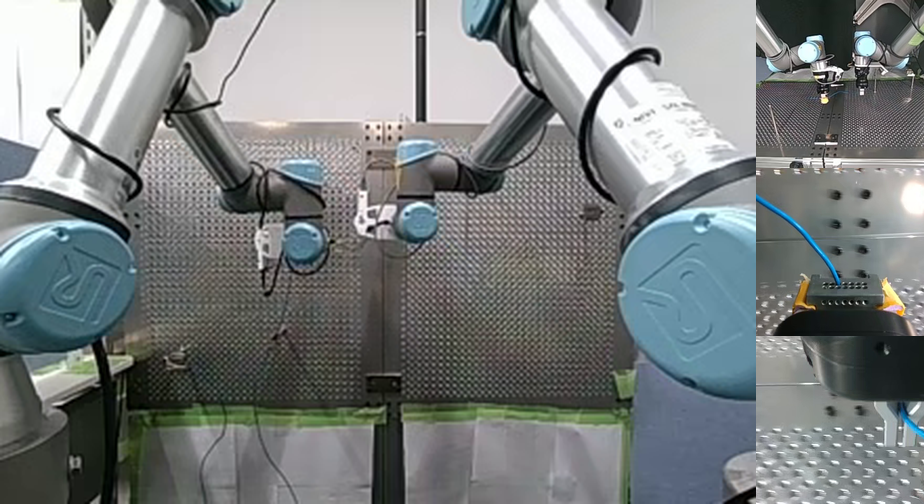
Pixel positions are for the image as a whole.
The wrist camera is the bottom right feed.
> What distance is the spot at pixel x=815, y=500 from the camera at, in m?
0.25
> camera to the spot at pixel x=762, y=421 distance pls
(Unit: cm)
32
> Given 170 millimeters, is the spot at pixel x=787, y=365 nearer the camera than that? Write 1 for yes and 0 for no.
0
